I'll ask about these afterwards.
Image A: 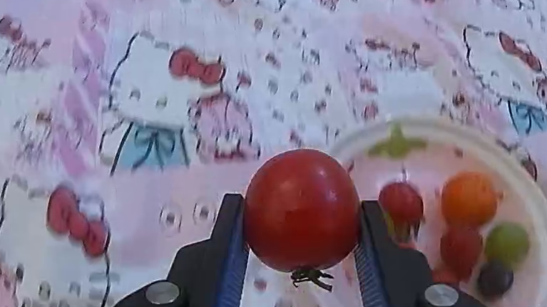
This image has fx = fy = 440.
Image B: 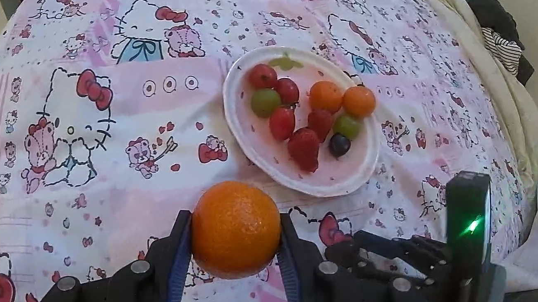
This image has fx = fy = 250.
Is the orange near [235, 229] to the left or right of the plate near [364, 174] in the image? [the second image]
left
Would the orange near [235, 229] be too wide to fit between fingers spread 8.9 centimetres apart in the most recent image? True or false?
false
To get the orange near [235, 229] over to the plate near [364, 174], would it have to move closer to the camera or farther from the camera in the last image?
farther
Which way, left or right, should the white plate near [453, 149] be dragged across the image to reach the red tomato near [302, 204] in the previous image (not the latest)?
left
